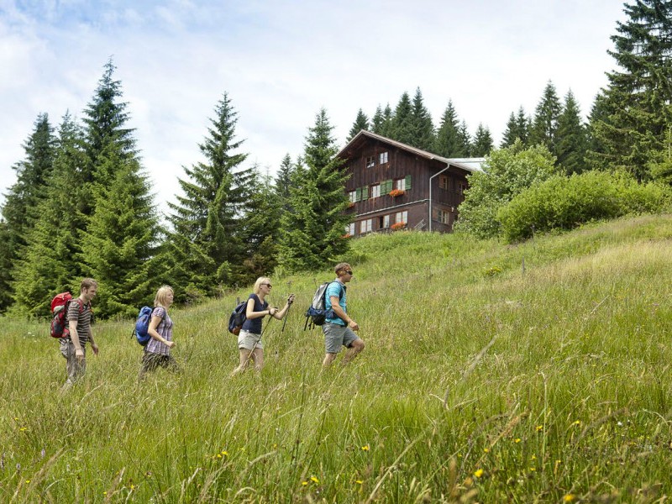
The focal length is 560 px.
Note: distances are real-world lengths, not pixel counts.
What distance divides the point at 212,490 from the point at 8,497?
992 millimetres

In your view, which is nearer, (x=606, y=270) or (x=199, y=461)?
(x=199, y=461)

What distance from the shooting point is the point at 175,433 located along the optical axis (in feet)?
10.0

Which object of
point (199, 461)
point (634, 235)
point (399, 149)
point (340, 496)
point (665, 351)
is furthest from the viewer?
point (399, 149)

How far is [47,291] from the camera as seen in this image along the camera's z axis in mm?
28406

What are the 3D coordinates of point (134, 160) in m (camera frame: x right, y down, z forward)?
(-10.14, -4.64, 28.22)

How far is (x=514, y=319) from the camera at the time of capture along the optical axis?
8.48 metres

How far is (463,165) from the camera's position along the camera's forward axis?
4328 cm

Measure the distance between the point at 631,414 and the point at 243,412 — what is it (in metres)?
2.38

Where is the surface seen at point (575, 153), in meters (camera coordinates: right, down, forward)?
(24.21, -9.96, 56.50)

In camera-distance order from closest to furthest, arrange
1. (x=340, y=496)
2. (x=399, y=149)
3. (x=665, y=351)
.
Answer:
(x=340, y=496) → (x=665, y=351) → (x=399, y=149)

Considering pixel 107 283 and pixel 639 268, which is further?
pixel 107 283

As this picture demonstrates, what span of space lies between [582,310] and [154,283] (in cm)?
2101

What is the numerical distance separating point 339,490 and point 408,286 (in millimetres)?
14229

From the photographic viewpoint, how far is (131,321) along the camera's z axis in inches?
767

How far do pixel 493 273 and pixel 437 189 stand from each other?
2480 cm

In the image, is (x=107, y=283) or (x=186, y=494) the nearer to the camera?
(x=186, y=494)

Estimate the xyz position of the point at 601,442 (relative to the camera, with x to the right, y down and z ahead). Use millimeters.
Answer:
(1068, 764, 2248)

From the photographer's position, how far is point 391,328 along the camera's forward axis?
29.8ft

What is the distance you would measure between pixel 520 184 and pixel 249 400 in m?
32.3

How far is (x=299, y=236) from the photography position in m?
30.4

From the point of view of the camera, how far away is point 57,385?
20.7ft

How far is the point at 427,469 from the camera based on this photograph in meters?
2.46
